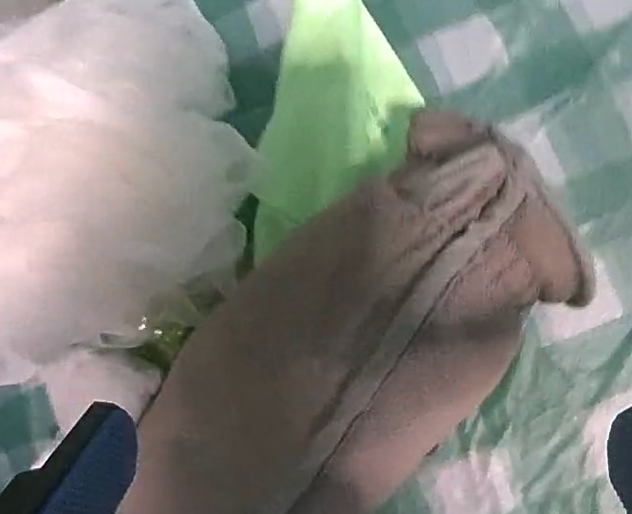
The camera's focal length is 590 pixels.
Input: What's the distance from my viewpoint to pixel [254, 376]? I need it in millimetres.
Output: 190 mm.
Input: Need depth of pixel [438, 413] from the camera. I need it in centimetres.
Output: 17.1 cm.
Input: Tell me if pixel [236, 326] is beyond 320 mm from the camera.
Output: No.
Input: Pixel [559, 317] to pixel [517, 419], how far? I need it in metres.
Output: 0.045 m.
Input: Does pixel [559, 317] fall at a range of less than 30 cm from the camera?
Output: Yes.
